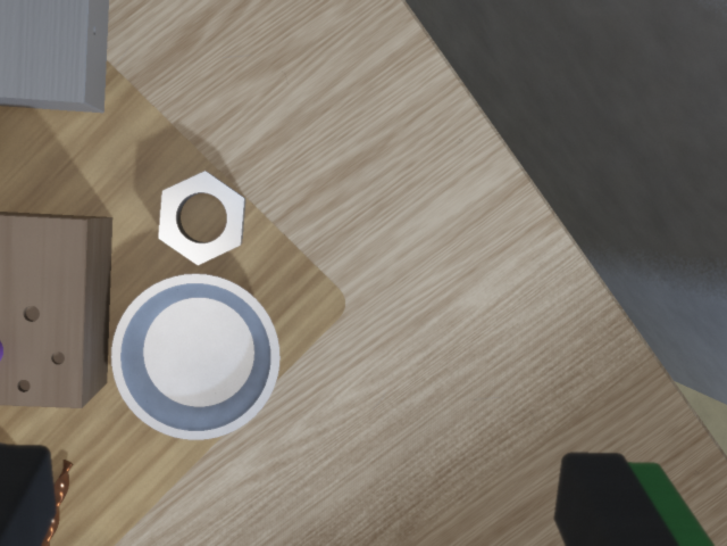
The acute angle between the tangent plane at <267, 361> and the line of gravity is 30°.
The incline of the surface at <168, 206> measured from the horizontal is 0°.
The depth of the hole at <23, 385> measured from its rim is 4mm.
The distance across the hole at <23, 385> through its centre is 6mm.
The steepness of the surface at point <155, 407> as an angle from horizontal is 60°.
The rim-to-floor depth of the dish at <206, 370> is 15mm.
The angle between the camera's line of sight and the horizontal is 83°.
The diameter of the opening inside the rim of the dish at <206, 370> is 72mm.
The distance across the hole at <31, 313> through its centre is 7mm.
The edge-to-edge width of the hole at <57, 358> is 6mm.
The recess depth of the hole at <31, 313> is 4mm.
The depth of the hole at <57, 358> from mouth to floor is 3mm.
